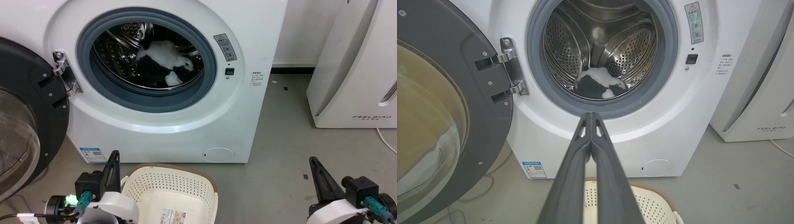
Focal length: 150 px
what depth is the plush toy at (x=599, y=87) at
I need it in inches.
23.3 inches
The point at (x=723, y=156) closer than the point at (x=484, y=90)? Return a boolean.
false
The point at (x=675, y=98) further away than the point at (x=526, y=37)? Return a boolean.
true
